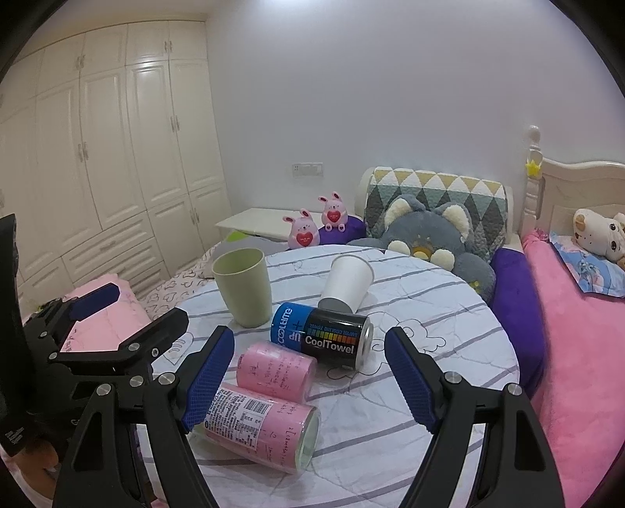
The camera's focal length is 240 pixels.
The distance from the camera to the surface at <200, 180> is 180 centimeters.
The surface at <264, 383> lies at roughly 21 centimeters from the camera.
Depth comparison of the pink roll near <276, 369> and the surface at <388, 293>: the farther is the surface at <388, 293>.
